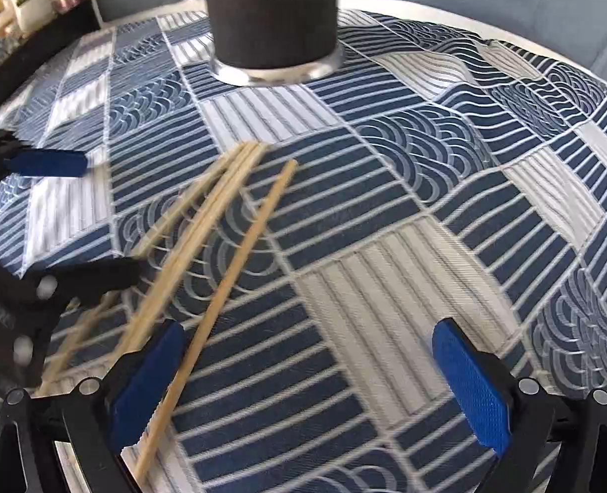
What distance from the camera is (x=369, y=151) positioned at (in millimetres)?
164

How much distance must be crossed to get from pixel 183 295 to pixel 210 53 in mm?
237

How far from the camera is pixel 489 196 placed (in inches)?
5.82

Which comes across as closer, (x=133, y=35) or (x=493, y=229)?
(x=493, y=229)

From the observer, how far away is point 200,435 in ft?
0.316

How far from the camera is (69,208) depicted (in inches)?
5.98

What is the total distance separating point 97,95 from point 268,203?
9.21 inches

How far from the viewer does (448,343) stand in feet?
0.318

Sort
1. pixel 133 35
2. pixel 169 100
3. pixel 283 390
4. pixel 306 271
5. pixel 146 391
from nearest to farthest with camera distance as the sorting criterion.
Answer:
pixel 146 391
pixel 283 390
pixel 306 271
pixel 169 100
pixel 133 35

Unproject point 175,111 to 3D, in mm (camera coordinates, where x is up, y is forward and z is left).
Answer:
(96, 192, 93)

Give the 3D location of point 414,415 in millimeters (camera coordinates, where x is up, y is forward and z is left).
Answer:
(-65, 99, -42)

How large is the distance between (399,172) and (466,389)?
0.378 feet

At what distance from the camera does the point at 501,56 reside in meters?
0.246

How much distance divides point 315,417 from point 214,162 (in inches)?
5.43

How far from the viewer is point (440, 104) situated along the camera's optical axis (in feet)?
0.619

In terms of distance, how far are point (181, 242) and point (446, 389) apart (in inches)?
5.25

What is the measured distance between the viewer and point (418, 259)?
0.429 ft

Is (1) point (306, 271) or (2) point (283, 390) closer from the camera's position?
(2) point (283, 390)

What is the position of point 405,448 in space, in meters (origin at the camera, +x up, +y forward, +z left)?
(-0.077, 0.092, -0.038)

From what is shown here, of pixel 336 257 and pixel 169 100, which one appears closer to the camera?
pixel 336 257

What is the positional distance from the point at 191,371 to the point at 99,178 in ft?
0.455

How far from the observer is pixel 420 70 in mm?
214

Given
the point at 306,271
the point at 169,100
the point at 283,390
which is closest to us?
the point at 283,390
